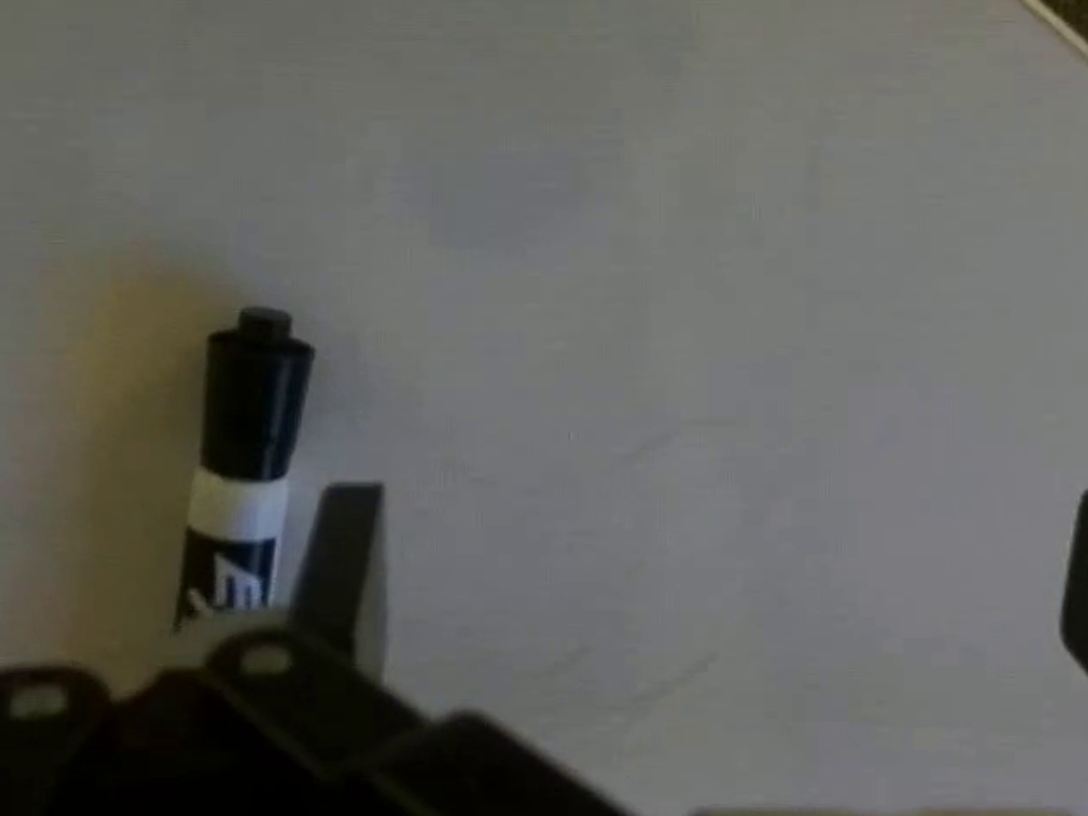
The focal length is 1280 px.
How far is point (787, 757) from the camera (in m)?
0.26
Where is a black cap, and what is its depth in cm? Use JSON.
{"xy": [255, 356], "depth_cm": 21.8}
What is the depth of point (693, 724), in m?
0.26
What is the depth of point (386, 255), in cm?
22.9
